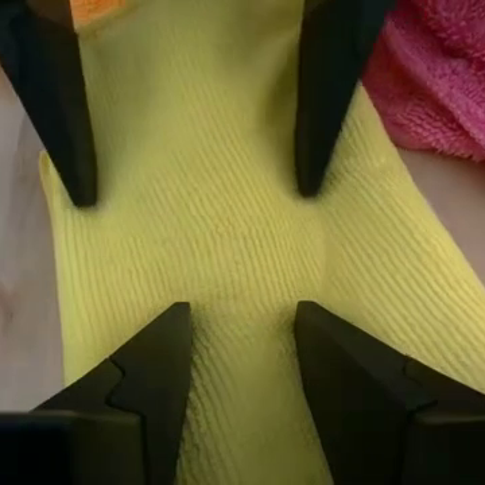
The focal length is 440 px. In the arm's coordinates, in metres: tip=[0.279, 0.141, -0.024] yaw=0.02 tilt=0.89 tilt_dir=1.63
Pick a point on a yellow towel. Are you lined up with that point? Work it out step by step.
Yellow towel: pixel (244, 275)
Going straight down, the gripper lands at: (252, 318)
Offset right in the image ≈ -0.002 m
Offset up in the image ≈ 0.011 m
Image right, in the arm's axes = (cos(yaw), sin(yaw)) = (cos(0.02), sin(0.02)) = (1.000, 0.020)
Image up, in the arm's axes = (-sin(yaw), cos(yaw)) = (-0.020, 1.000)
Move = offset right × image right + offset up × image up = -0.002 × (1.000, 0.020) + 0.011 × (-0.020, 1.000) = (-0.002, 0.011) m
Target = tip + move = (0.279, 0.141) + (-0.002, 0.011) = (0.277, 0.152) m
Length of the move = √((-0.002)² + 0.011²) = 0.011 m
Lined up (within 0.02 m)? 0.011 < 0.02, so yes
